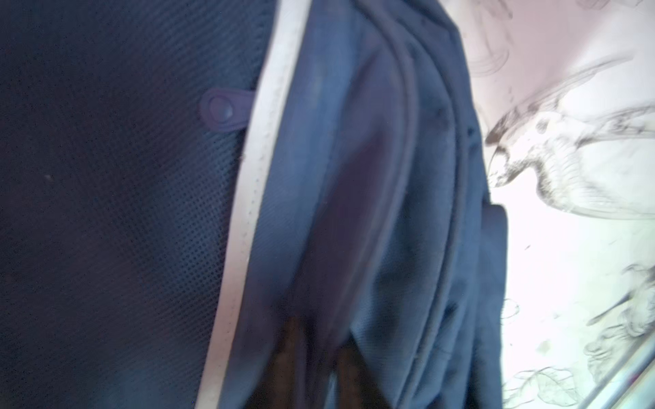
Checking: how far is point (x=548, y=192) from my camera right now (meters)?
About 0.159 m.
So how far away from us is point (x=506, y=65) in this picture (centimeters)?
About 15.0 cm.
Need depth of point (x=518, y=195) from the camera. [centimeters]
About 15.8 cm.
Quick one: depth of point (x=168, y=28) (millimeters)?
About 69 mm.
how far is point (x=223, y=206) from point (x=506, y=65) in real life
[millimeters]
About 192 mm.
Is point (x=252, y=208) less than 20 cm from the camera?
Yes.
